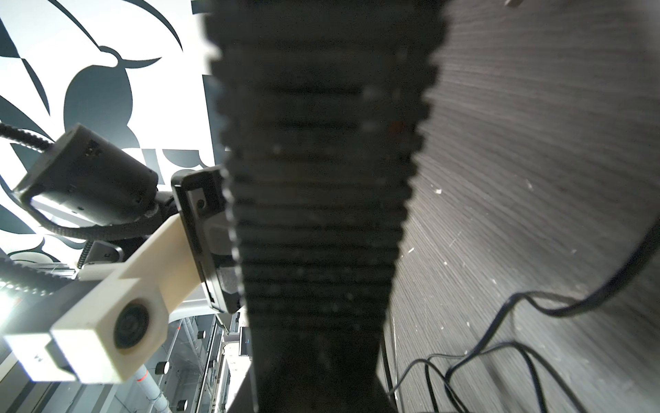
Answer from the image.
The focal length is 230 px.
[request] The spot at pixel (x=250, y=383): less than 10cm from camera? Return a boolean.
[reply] True
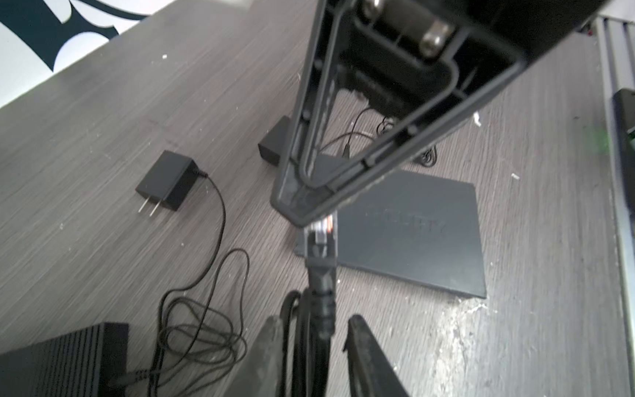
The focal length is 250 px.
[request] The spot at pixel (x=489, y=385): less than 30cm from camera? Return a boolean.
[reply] True
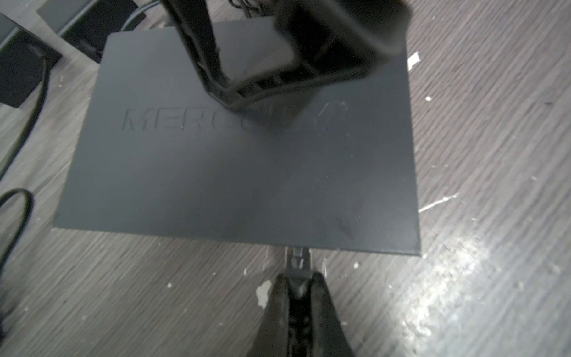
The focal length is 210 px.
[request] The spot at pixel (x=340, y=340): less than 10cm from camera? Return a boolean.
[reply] True
